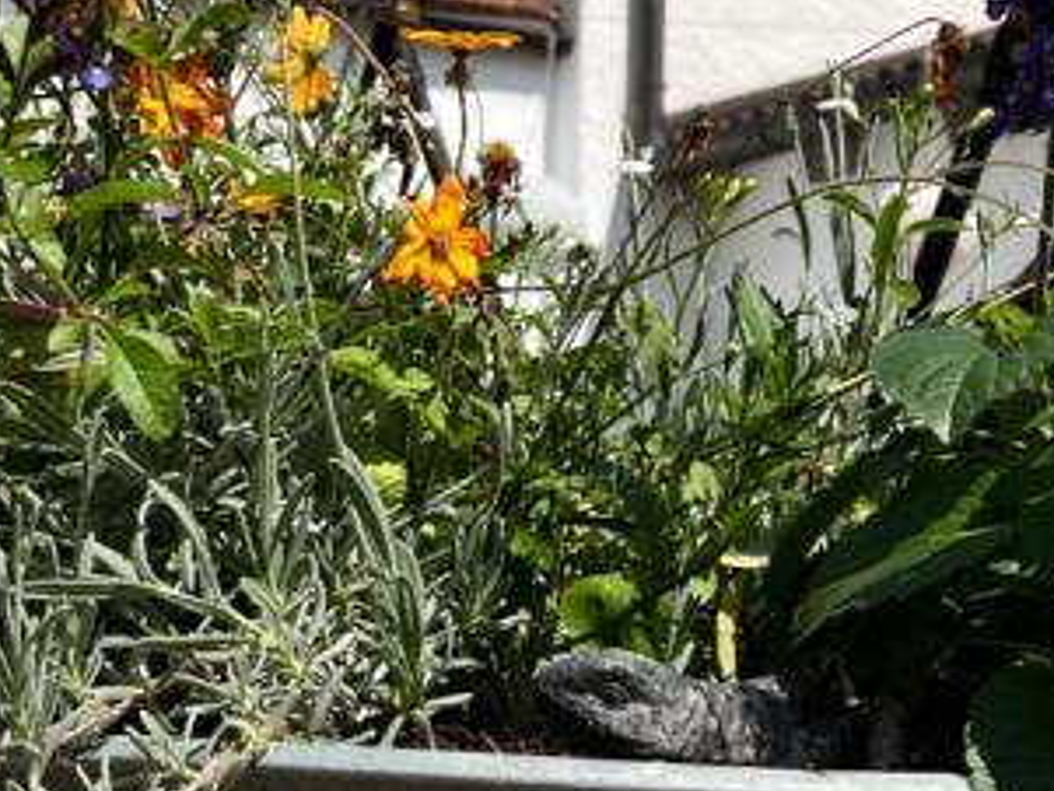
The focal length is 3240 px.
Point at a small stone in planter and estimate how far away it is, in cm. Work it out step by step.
Pixel: (688, 715)
Opposite edges: (537, 687), (877, 757)
Span in pixels = sqrt((877 - 537)**2 + (757 - 687)**2) = 347 px
True span ~ 12.8 cm
Distance from the camera = focal length * true span / span in pixels = 3240 * 12.8 / 347 = 119.5 cm
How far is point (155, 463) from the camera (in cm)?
127.6
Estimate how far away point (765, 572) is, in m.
1.288
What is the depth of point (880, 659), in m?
1.263
